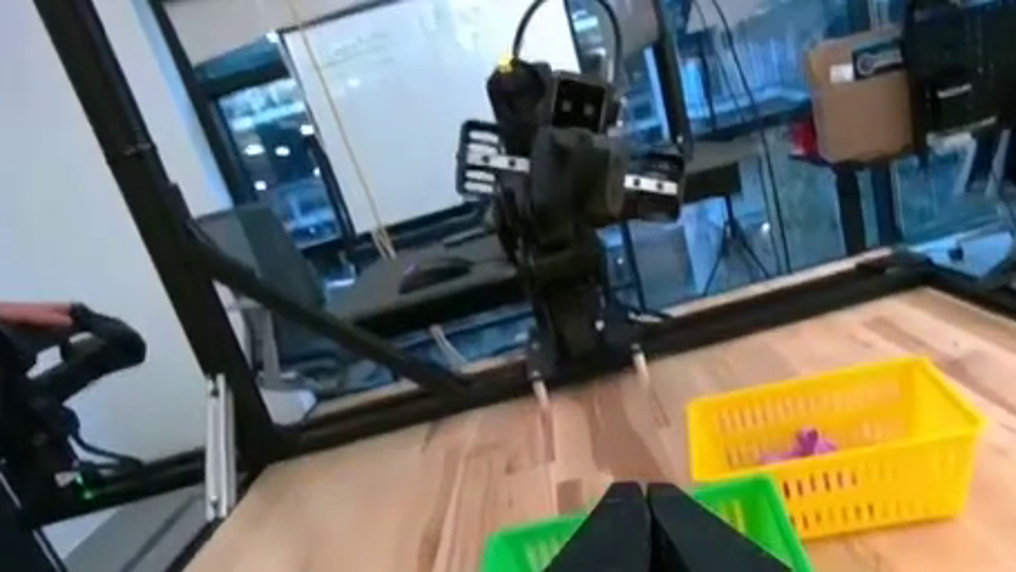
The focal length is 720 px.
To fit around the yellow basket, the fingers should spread 160 mm.
